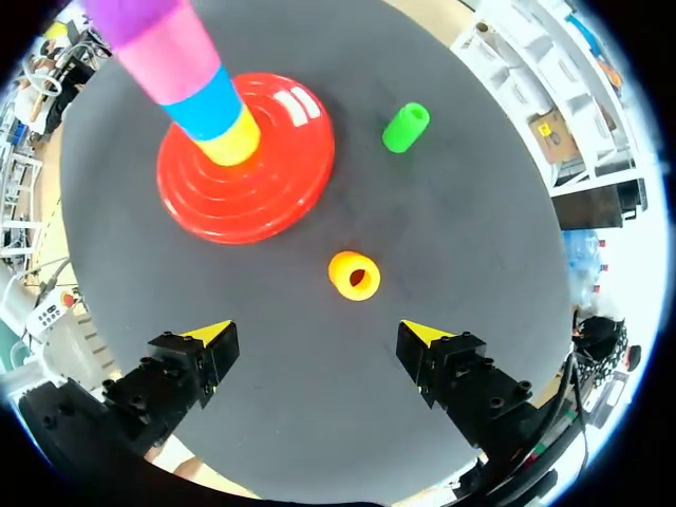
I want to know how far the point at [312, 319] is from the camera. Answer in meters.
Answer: 0.184 m
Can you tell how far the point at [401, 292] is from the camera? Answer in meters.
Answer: 0.188 m
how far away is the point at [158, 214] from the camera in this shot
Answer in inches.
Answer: 7.1 in
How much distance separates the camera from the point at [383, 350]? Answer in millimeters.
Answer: 186 mm
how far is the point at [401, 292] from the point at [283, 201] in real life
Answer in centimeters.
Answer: 12.6 cm
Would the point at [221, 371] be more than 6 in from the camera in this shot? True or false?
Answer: False
